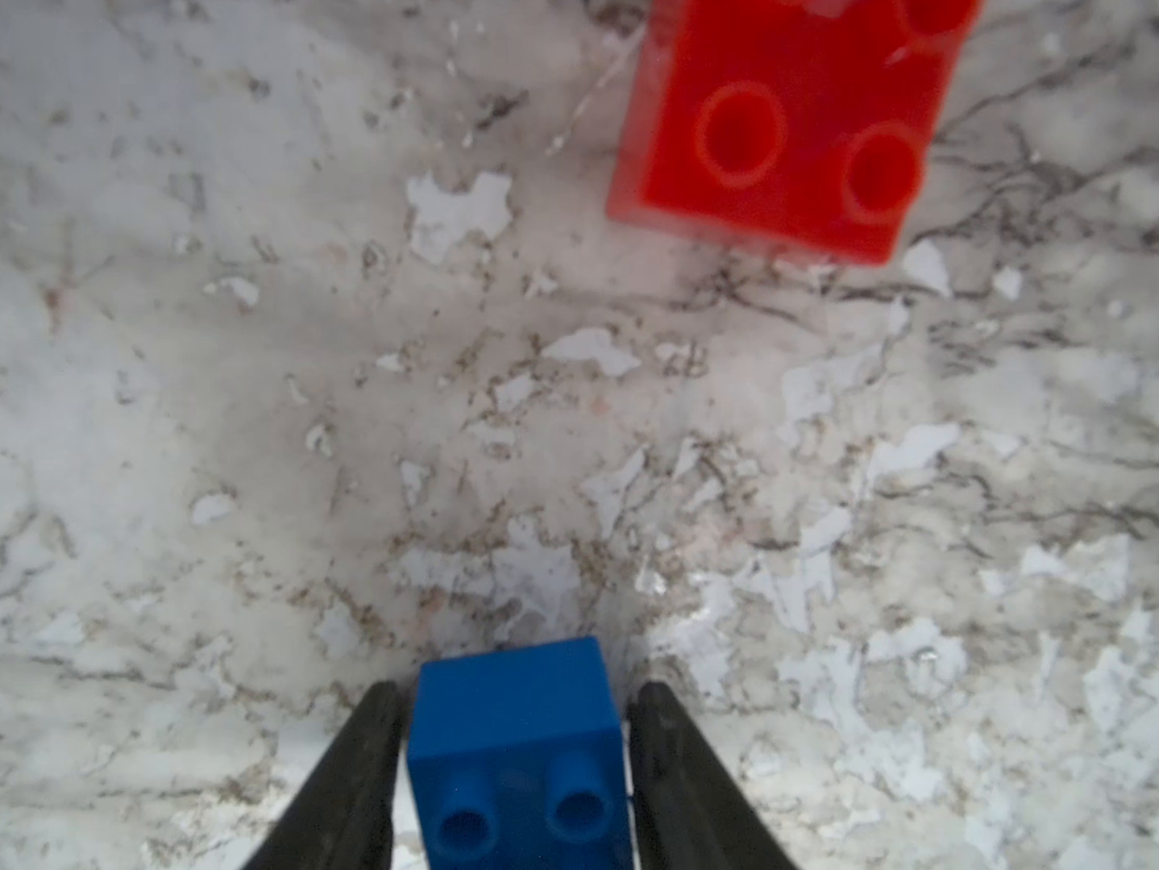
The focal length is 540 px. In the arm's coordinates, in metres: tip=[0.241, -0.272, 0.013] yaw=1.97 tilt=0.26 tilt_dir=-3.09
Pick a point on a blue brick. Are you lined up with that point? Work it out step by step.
Blue brick: at (514, 747)
Where the gripper would land: (513, 703)
Gap right in the image: about -0.001 m
Gap up in the image: about 0.009 m, ignoring height (the point only appears below the landing spot because of the viewpoint)
Image right, in the arm's axes = (cos(yaw), sin(yaw)) = (cos(1.97), sin(1.97)) = (-0.389, 0.921)
Image up, in the arm's axes = (-sin(yaw), cos(yaw)) = (-0.921, -0.389)
Move = gap right * image right + gap up * image up = -0.001 * (-0.389, 0.921) + 0.009 * (-0.921, -0.389) = (-0.008, -0.004) m
Target = tip + move = (0.241, -0.272) + (-0.008, -0.004) = (0.233, -0.276) m
Distance to move = sqrt((-0.008)^2 + (-0.004)^2) = 0.009 m
Lined up (within 0.02 m)? 0.009 < 0.02, so yes
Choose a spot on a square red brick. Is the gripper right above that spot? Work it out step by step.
Square red brick: at (794, 85)
Where the gripper would land: (513, 703)
Gap right in the image: about 0.030 m
Gap up in the image: about 0.088 m
Image right, in the arm's axes = (cos(yaw), sin(yaw)) = (cos(1.97), sin(1.97)) = (-0.389, 0.921)
Image up, in the arm's axes = (-sin(yaw), cos(yaw)) = (-0.921, -0.389)
Move = gap right * image right + gap up * image up = 0.030 * (-0.389, 0.921) + 0.088 * (-0.921, -0.389) = (-0.093, -0.007) m
Target = tip + move = (0.241, -0.272) + (-0.093, -0.007) = (0.148, -0.279) m
Distance to move = sqrt((-0.093)^2 + (-0.007)^2) = 0.093 m
Lined up (within 0.02 m)? 0.093 >= 0.02, so no
